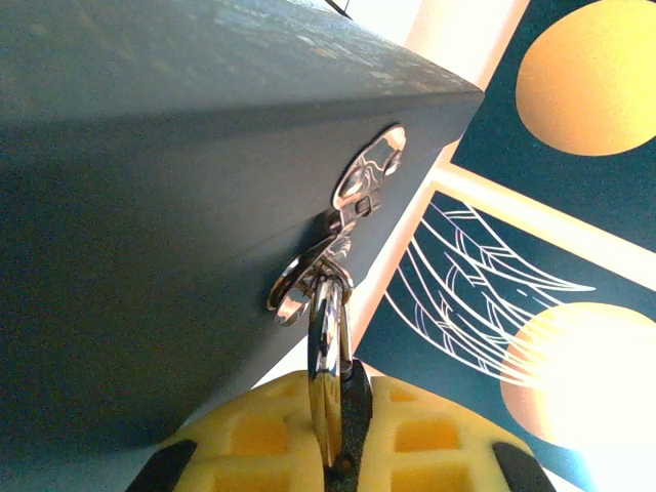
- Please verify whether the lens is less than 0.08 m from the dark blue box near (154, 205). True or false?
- true
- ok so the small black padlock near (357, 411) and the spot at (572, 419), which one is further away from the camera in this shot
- the spot at (572, 419)
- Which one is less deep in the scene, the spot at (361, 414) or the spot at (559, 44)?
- the spot at (361, 414)
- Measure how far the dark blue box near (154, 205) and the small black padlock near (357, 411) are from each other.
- 0.054 m
